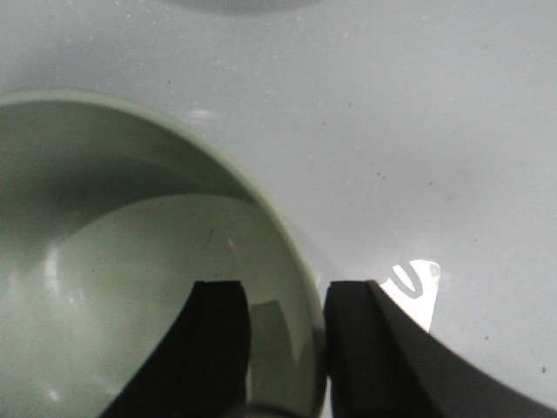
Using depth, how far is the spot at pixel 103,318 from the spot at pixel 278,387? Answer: roughly 7.4 cm
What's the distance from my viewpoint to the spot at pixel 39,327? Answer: roughly 16.2 cm
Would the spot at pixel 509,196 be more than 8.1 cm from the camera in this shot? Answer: yes
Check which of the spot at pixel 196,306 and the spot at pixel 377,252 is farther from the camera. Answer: the spot at pixel 377,252
